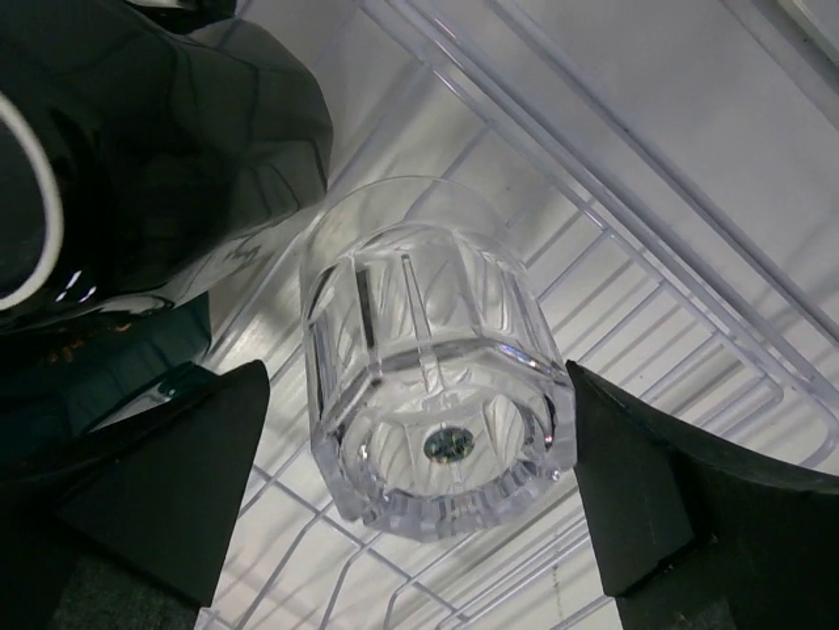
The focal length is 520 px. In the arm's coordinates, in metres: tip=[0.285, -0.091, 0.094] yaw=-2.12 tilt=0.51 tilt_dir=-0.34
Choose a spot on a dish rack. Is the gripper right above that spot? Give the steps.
Dish rack: at (669, 301)
Where the gripper would land: (411, 376)
Offset right in the image: about 0.098 m
Offset up in the image: about -0.005 m (measured parallel to the ground, though from here the point appears above the landing spot)
Image right, in the arm's axes = (cos(yaw), sin(yaw)) = (cos(-2.12), sin(-2.12)) = (-0.522, -0.853)
Image up, in the arm's axes = (-sin(yaw), cos(yaw)) = (0.853, -0.522)
Move = offset right * image right + offset up * image up = 0.098 * (-0.522, -0.853) + (-0.005) * (0.853, -0.522) = (-0.055, -0.081) m
Target = tip + move = (0.285, -0.091) + (-0.055, -0.081) = (0.230, -0.172) m
Length of the move = sqrt((-0.055)^2 + (-0.081)^2) = 0.098 m
Lined up (within 0.02 m)? 0.098 >= 0.02, so no
